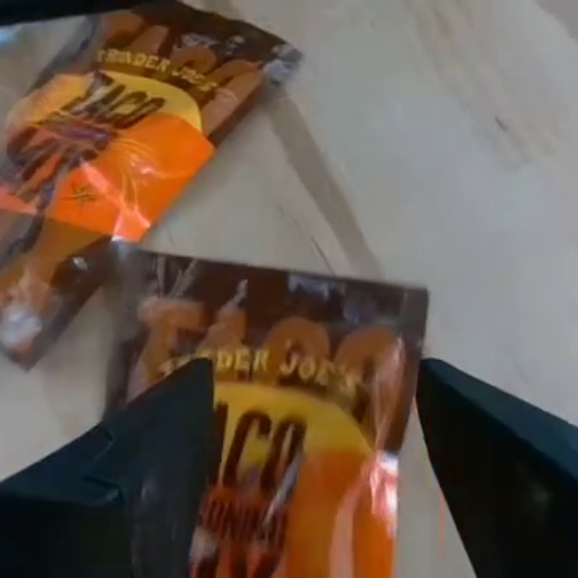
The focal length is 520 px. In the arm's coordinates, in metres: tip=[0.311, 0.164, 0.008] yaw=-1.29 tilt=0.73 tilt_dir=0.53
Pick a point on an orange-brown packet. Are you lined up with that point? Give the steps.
Orange-brown packet: pixel (158, 74)
Going straight down, the gripper lands at: (326, 387)
Error right in the picture ≈ -0.049 m
Error up in the picture ≈ 0.100 m
Picture right, in the arm's axes = (cos(yaw), sin(yaw)) = (cos(-1.29), sin(-1.29)) = (0.277, -0.961)
Picture up, in the arm's axes = (-sin(yaw), cos(yaw)) = (0.961, 0.277)
Move = error right · picture right + error up · picture up = -0.049 · (0.277, -0.961) + 0.100 · (0.961, 0.277) = (0.083, 0.075) m
New position = tip + move = (0.311, 0.164) + (0.083, 0.075) = (0.394, 0.239) m
Length of the move = √(0.083² + 0.075²) = 0.112 m
Lined up (within 0.02 m)? 0.112 ≥ 0.02, so no
